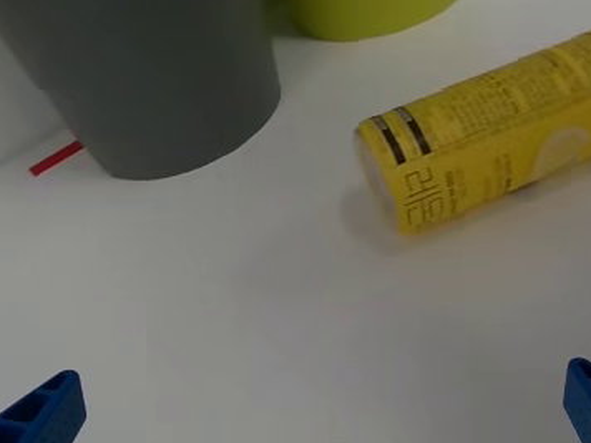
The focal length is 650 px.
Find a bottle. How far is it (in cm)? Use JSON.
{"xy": [525, 130], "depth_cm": 32.1}
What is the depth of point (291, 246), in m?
0.373
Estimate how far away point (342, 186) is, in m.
0.401
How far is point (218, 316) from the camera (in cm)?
34.7
